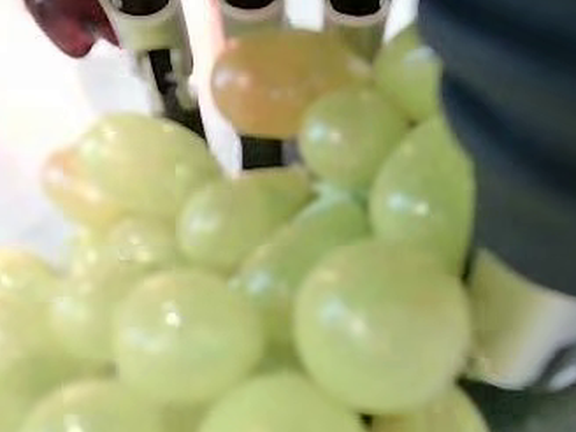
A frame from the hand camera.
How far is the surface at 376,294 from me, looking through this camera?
The depth of the surface at 376,294 is 7.3 centimeters.

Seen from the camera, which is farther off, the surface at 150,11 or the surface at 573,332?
Out of the surface at 150,11 and the surface at 573,332, the one further from the camera is the surface at 150,11.

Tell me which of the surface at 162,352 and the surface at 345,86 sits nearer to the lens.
Between the surface at 162,352 and the surface at 345,86, the one more in the foreground is the surface at 162,352.

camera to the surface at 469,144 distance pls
From the viewpoint of this photo, the surface at 469,144 is 6.2 centimeters away.

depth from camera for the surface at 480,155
From where the picture was taken, the surface at 480,155 is about 6.0 centimeters away.

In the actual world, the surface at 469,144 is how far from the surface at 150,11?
Measured in 3D, the distance from the surface at 469,144 to the surface at 150,11 is 8.3 centimeters.

